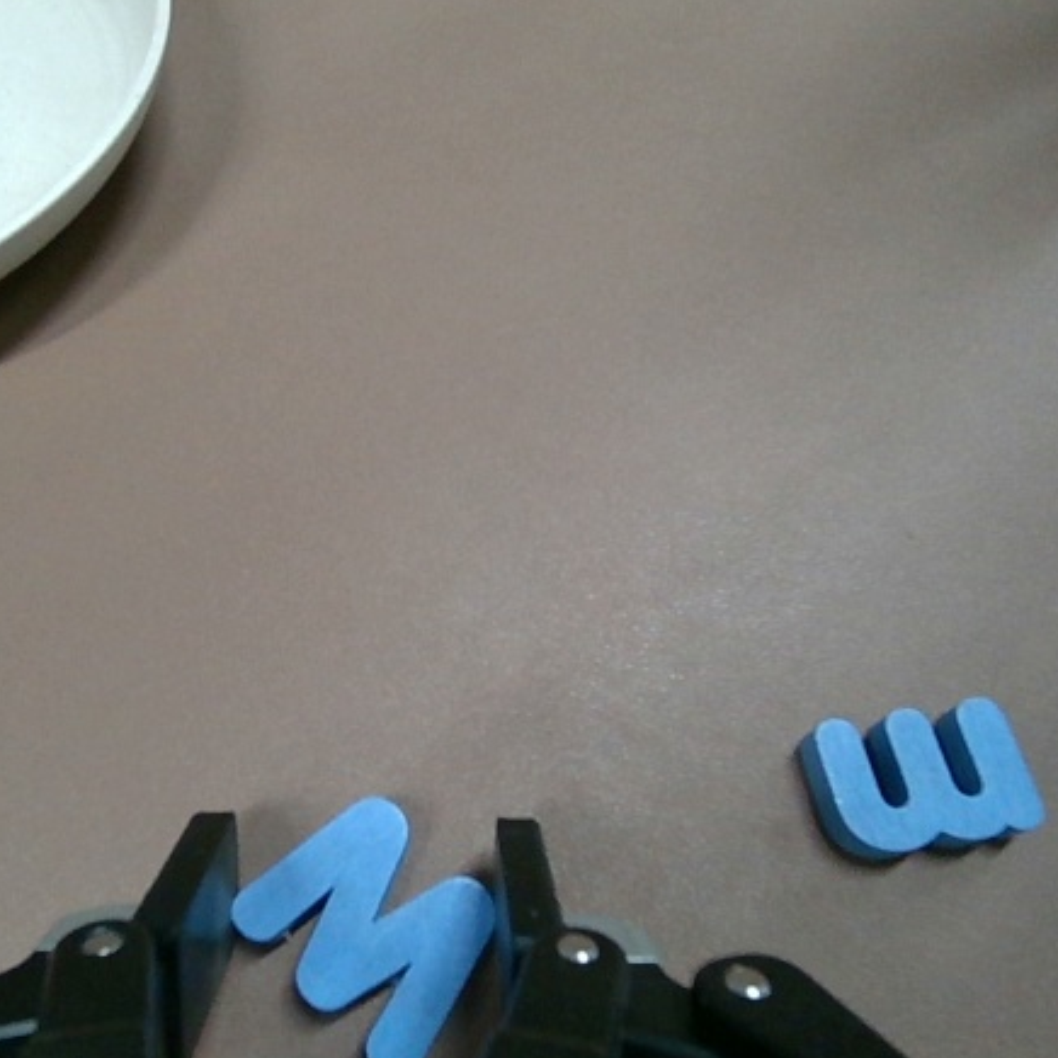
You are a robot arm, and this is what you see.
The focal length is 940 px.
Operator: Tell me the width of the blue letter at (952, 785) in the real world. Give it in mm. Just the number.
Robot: 23
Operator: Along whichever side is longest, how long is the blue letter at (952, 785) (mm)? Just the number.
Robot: 38
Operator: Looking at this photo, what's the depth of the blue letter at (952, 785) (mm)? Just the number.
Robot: 163
